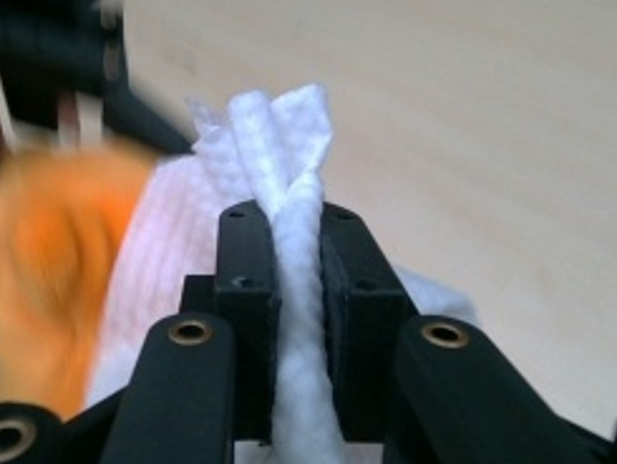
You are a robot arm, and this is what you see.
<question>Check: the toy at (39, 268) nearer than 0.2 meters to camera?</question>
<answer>yes</answer>
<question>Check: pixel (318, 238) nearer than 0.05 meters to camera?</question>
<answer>no</answer>
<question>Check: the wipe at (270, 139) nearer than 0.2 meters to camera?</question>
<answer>yes</answer>
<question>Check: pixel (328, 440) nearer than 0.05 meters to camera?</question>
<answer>no</answer>
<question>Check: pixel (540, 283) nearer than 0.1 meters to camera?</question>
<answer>no</answer>
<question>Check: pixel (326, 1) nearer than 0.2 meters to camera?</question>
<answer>no</answer>
